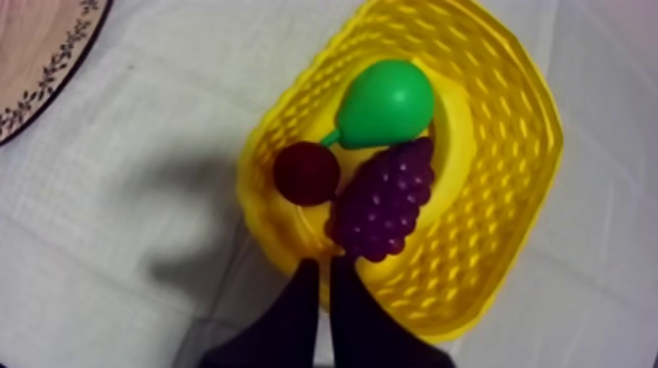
Q1. Does the small red fruit @ (306, 173) appear to the left or to the right of the yellow basket @ (508, 196) in the frame?
A1. left

Q2. State which way the board @ (40, 50) must move sideways for it to be horizontally centred in the photo.
A2. right

Q3. In the photo, is the green pear right or left of the yellow basket @ (508, 196)?
A3. left

Q4. If the gripper fingers can only open to 4 cm, is the green pear narrow enough to fit between them? (yes/no)
A4. no

Q5. The direction from the board @ (40, 50) to the small red fruit @ (306, 173) in the image: down or up?
A5. down

